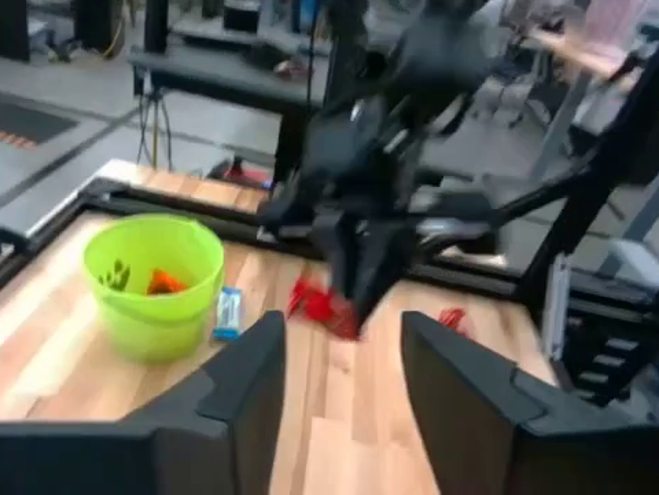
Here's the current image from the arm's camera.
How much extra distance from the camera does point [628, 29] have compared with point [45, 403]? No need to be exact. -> approx. 2180 mm
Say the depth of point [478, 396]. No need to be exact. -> approx. 69 mm
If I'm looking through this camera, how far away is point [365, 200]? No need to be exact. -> approx. 327 mm
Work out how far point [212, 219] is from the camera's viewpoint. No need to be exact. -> approx. 729 mm
